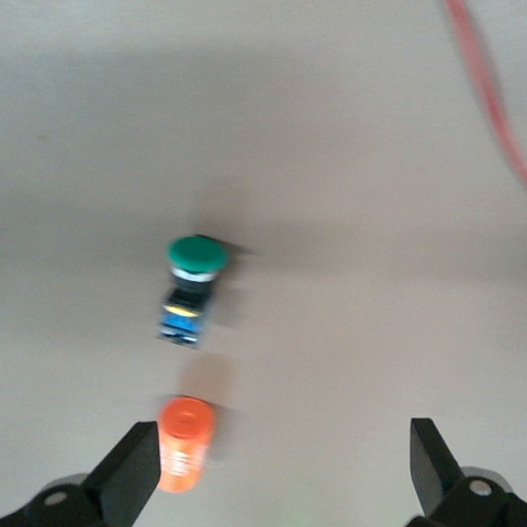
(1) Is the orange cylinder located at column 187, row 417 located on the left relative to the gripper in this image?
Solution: yes
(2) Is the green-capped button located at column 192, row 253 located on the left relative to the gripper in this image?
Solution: yes
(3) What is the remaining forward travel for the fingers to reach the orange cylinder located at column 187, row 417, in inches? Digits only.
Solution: 8.0
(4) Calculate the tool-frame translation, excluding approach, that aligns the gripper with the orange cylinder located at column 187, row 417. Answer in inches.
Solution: 4.0 left, then 3.5 down
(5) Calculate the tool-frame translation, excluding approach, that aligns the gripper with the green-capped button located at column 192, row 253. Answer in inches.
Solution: 2.9 left, then 2.4 up
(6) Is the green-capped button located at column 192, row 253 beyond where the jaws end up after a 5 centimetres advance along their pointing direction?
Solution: yes
